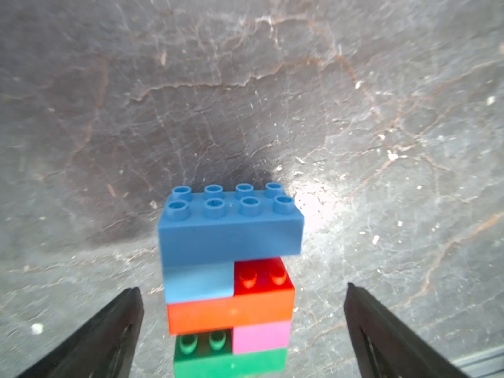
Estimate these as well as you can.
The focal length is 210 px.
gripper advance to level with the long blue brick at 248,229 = 0.9cm
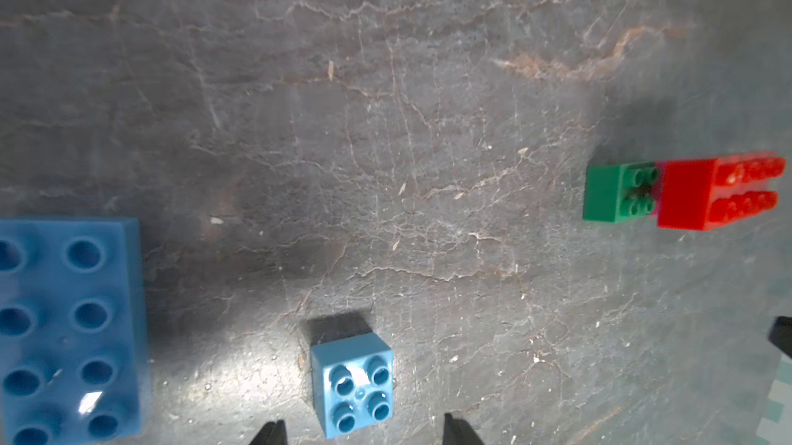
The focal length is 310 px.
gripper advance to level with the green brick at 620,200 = 11.4cm
